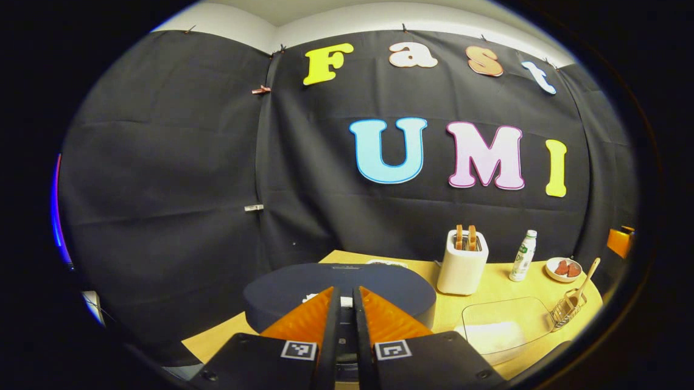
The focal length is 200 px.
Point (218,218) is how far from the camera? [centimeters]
72.9
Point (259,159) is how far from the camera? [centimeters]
92.5
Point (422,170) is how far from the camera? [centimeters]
73.6
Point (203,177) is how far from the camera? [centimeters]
65.9
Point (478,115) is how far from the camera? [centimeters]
62.1
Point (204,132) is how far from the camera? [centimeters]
63.7
